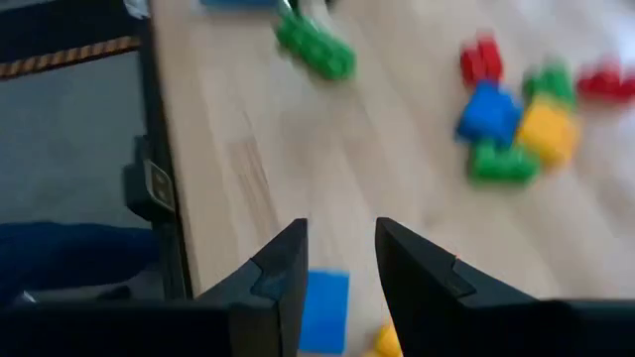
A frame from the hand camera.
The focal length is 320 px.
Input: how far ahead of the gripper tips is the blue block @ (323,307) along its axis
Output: ~12.1 cm.
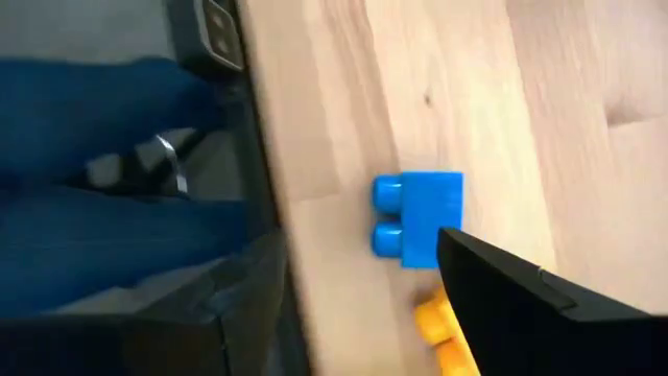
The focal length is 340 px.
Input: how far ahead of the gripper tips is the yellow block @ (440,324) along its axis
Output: ~8.0 cm.
